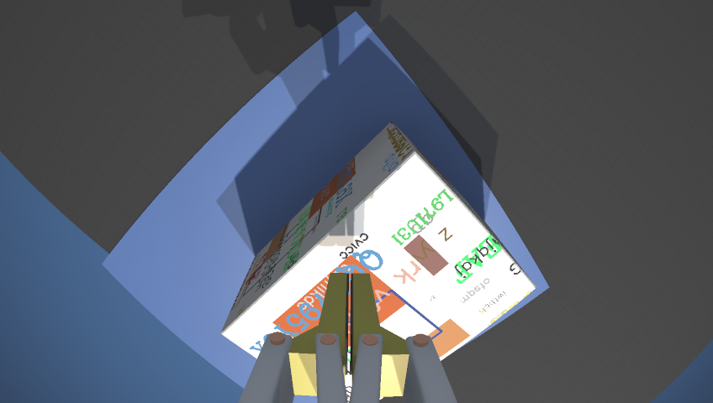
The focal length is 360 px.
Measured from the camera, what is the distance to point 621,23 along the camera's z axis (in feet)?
0.70

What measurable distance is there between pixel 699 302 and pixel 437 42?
0.50m

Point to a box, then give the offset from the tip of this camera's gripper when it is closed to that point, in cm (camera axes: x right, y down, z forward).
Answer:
(389, 241), offset (1.8, -1.9, 2.4)

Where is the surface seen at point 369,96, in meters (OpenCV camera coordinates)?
(0.009, -0.070, 0.236)

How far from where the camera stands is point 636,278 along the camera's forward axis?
30.0 centimetres

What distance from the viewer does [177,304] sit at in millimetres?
295

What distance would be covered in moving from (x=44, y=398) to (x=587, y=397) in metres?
2.86

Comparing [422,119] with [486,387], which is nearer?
[422,119]

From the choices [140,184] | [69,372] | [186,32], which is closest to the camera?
[186,32]

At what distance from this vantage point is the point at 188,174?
0.827ft

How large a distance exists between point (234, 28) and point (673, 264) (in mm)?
490

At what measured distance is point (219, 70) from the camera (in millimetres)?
227

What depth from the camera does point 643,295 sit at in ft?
1.02

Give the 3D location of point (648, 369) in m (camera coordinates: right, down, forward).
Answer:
(0.423, 0.244, 0.364)

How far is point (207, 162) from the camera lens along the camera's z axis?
249mm

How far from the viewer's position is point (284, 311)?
0.18m

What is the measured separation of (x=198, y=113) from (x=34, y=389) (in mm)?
2715

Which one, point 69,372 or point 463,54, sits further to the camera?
point 69,372
